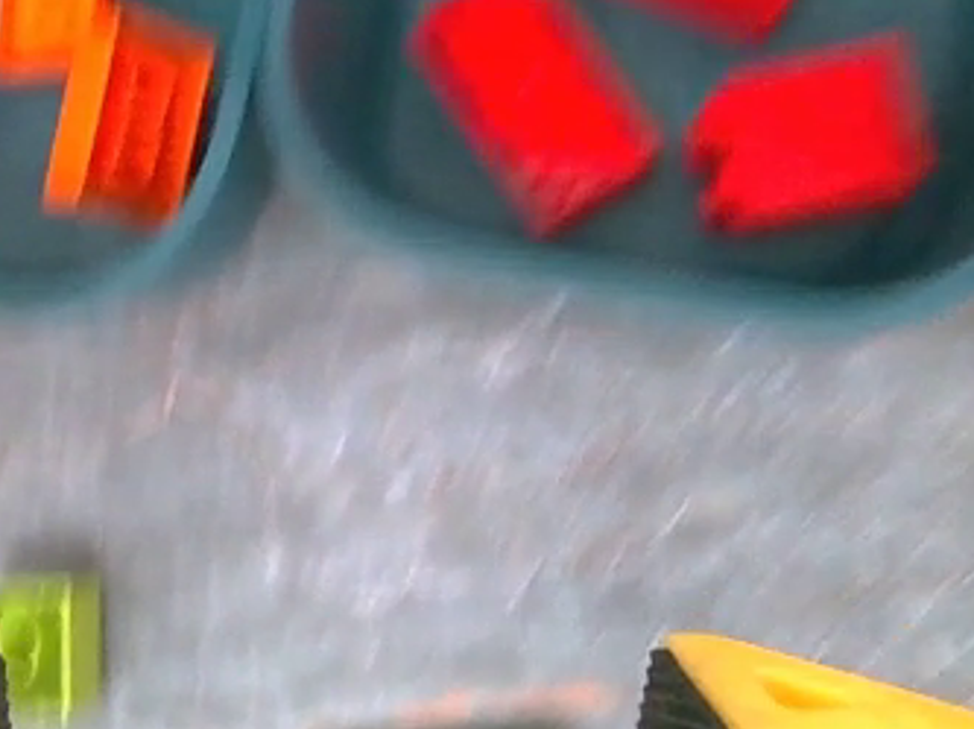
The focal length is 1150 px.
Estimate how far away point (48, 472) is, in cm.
32.2
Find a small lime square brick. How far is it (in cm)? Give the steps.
Location: (36, 619)
Endpoints: (30, 578), (30, 715)
Size in pixels = 715 - 578 = 137 px
Physical size ≈ 3.5 cm
Distance from the camera = focal length × physical size / size in pixels = 1150 × 3.5 / 137 = 29.4 cm
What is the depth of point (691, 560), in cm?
27.6
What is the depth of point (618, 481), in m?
0.28
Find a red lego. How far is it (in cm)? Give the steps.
Location: (525, 77)
Endpoints: (472, 136), (598, 50)
Size in pixels = √((598 - 472)² + (136 - 50)²) = 153 px
Physical size ≈ 3.7 cm
Distance from the camera = focal length × physical size / size in pixels = 1150 × 3.7 / 153 = 27.8 cm
